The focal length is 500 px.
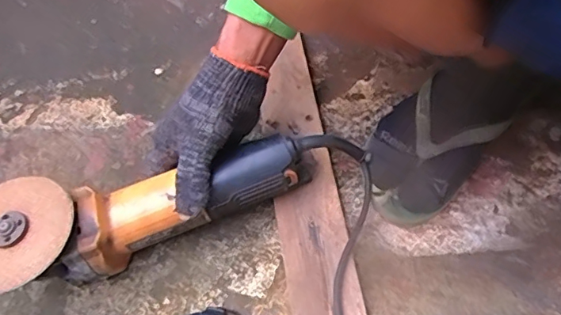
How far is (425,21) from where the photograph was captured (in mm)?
234

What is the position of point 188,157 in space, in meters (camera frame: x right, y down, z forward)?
(-0.075, -0.001, 0.415)

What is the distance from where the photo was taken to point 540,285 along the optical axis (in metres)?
0.432

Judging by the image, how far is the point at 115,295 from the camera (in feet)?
1.552

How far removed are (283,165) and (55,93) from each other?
1.057 feet

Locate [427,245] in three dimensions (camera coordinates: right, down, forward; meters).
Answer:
(0.137, 0.082, 0.464)

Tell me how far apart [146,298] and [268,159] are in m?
0.168

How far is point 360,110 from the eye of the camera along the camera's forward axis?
554 millimetres

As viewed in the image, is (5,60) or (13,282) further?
(5,60)

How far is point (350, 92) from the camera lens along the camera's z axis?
56.8 cm

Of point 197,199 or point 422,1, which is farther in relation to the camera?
point 197,199

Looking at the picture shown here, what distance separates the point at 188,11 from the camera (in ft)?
2.187

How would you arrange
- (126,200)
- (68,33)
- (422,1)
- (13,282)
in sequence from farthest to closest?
(68,33) > (126,200) > (13,282) > (422,1)

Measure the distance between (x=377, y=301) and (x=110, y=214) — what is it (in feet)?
0.800

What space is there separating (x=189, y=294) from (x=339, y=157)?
19.7cm

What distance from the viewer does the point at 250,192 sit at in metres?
0.450

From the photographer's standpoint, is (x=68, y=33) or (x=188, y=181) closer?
(x=188, y=181)

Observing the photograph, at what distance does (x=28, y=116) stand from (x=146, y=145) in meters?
0.153

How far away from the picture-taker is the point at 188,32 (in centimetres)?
64.8

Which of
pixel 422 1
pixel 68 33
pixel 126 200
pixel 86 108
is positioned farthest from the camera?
pixel 68 33

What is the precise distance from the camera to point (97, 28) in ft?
2.160

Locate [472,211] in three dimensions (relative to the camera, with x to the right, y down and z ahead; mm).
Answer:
(185, 52, 475)

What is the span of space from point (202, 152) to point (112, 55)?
11.40 inches
